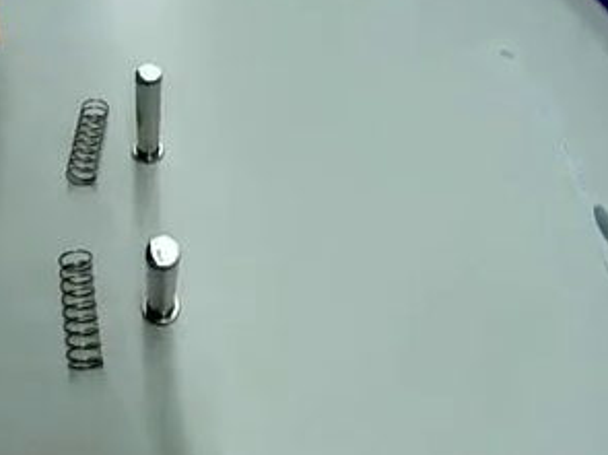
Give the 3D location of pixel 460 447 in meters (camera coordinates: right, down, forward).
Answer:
(0.087, 0.106, 0.195)

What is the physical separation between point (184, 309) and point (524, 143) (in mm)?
323

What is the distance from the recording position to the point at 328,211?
237 mm

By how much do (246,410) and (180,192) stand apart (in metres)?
0.112

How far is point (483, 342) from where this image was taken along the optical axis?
230mm

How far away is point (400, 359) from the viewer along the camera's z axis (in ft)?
0.679

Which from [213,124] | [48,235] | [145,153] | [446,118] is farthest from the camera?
[446,118]

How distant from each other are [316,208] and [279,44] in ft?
0.477

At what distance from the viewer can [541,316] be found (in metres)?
0.257

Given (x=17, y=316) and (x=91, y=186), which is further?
(x=91, y=186)

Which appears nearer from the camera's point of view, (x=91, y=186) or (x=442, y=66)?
(x=91, y=186)

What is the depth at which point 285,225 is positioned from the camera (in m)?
0.223

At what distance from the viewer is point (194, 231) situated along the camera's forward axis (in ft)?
0.675

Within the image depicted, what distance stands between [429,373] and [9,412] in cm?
20.1

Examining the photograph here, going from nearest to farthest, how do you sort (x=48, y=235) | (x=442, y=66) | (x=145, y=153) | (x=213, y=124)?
(x=48, y=235) < (x=145, y=153) < (x=213, y=124) < (x=442, y=66)

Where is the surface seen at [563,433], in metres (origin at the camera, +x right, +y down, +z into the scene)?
(0.177, 0.116, 0.223)

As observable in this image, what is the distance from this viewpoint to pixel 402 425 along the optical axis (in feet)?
0.625

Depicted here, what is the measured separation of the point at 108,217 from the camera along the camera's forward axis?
0.196 meters

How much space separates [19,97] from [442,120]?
290 millimetres

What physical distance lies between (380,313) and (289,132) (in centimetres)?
11.7

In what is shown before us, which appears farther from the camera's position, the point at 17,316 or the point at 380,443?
the point at 380,443

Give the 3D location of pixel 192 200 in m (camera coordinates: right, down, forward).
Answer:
(-0.055, -0.014, 0.214)

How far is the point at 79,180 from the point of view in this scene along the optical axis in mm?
201
